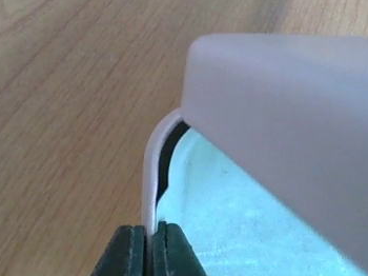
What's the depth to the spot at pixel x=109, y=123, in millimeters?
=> 151 mm
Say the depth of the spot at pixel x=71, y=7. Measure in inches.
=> 6.2 in
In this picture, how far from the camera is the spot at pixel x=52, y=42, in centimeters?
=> 15.0 cm
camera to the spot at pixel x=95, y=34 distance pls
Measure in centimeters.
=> 15.8 cm
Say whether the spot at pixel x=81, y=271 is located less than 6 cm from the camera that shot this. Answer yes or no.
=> no
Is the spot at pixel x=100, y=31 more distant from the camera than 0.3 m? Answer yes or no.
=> no
